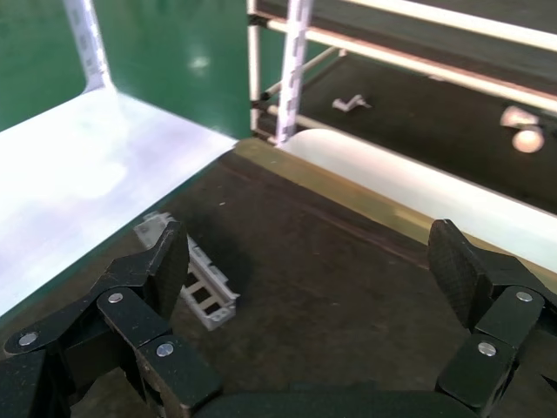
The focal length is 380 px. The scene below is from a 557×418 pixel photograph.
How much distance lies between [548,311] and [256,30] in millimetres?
1207

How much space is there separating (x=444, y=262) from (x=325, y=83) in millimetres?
1428

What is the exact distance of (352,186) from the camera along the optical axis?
44.4 cm

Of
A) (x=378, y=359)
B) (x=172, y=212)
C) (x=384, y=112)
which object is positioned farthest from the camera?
(x=384, y=112)

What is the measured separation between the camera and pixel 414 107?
1.387 m

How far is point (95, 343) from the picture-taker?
0.098 m

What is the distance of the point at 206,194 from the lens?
0.443m

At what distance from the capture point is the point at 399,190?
1.679 ft

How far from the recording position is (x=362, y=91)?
145.0 centimetres

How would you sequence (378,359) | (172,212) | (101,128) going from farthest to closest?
(101,128) > (172,212) > (378,359)

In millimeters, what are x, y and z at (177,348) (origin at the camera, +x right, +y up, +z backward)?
(-23, -31, -85)

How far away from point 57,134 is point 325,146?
0.475 m

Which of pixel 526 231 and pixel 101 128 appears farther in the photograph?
pixel 101 128

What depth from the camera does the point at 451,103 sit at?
4.715ft

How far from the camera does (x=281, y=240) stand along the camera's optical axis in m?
0.394

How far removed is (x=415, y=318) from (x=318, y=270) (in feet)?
0.323

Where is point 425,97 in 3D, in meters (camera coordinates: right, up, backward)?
(0.566, 0.432, -1.452)

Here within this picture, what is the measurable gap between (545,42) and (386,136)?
53.6cm

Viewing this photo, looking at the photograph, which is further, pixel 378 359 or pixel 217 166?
pixel 217 166

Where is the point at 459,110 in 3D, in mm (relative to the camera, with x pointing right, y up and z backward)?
(675, 369, -1400)

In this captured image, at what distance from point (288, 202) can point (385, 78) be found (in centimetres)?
130.6

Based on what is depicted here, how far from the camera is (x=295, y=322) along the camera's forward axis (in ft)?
1.078
